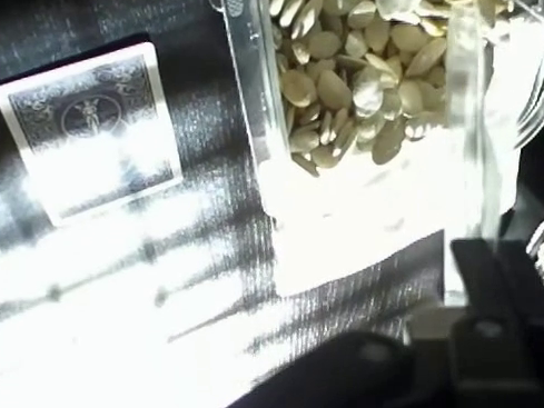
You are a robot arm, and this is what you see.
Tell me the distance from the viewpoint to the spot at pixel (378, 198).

496 mm

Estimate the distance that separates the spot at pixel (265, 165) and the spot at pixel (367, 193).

159 mm

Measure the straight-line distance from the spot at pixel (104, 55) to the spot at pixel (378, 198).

212 mm

